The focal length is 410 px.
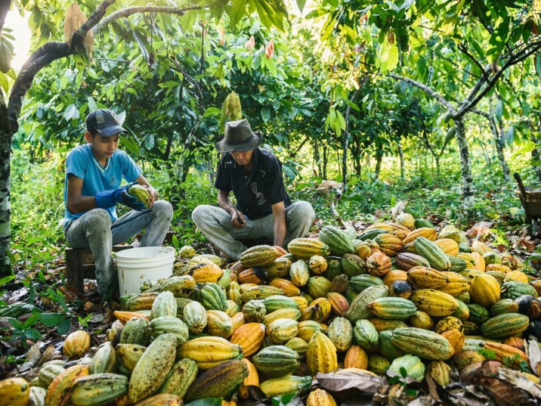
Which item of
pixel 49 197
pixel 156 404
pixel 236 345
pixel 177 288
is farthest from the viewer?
pixel 49 197

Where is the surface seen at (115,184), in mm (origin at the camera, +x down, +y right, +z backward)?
(-140, -1188, -3194)

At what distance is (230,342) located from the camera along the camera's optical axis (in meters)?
1.77

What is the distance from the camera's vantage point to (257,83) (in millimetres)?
5421

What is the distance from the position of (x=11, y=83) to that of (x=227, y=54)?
332 cm

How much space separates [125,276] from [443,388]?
181 cm

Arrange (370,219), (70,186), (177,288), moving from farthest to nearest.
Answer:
(370,219) → (70,186) → (177,288)

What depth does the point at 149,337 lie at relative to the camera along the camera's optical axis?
175cm

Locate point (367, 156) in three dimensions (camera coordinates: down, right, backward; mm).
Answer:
(-1412, 2973, -12616)

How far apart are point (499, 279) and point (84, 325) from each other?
2.20 m

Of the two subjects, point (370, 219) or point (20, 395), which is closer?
point (20, 395)

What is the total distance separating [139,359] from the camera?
1574mm

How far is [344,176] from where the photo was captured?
5.84 meters

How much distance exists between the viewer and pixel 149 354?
1549mm

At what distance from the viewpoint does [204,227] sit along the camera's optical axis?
11.4 feet

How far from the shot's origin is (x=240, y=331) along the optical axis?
1.82 meters

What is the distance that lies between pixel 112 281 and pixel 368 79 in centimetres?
468

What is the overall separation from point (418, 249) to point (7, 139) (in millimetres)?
2544

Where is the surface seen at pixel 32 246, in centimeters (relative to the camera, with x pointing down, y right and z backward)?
(38, -210, -369)

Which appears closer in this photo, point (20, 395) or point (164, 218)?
point (20, 395)

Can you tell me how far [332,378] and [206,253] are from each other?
222 centimetres

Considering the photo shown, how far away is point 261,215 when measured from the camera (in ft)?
11.4

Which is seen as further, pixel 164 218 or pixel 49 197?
pixel 49 197
